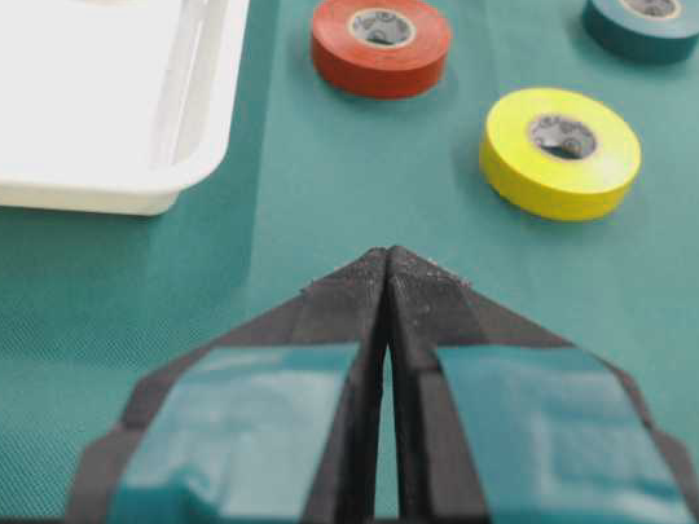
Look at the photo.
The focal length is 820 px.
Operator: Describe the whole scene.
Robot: Rolls of colored tape lie on a green surface, with part of a white tray at the upper left. The dark fingers of a gripper, with teal patches on them, reach in from the bottom of the view.
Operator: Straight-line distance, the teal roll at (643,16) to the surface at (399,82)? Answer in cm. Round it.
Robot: The distance is about 16 cm.
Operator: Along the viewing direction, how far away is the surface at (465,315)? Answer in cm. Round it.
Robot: Maybe 11 cm.
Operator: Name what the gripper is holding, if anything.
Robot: Nothing
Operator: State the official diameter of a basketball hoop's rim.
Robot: 18 inches (about 46 cm)
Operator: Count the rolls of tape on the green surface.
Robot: There are three rolls of tape.
